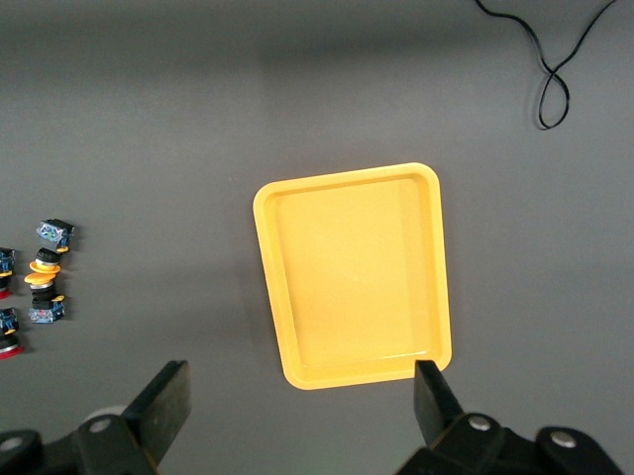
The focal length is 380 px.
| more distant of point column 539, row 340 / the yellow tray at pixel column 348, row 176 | Point column 539, row 340. |
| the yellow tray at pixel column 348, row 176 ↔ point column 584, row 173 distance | 35.1 centimeters. |
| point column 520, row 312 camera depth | 60.9 centimeters. |
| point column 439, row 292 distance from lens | 57.6 centimeters. |
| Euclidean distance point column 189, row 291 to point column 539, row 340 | 57.2 centimeters. |
